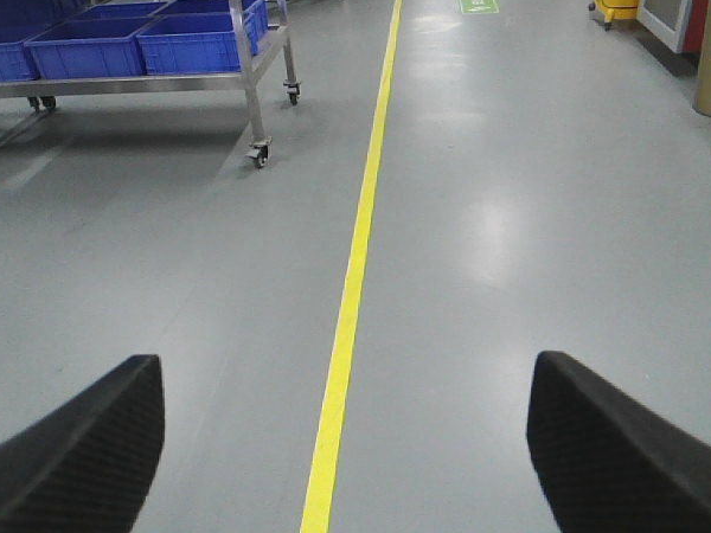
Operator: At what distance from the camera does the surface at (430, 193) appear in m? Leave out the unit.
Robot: 2.24
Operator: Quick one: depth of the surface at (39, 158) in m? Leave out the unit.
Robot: 2.78
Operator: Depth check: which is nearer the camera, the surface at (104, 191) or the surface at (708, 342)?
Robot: surface at (708, 342)
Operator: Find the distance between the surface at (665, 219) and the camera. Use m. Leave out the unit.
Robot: 1.98
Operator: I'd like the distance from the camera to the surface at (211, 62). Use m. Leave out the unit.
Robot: 2.34
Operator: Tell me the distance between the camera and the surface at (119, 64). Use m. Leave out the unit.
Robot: 2.35
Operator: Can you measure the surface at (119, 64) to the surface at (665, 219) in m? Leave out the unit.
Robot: 2.13
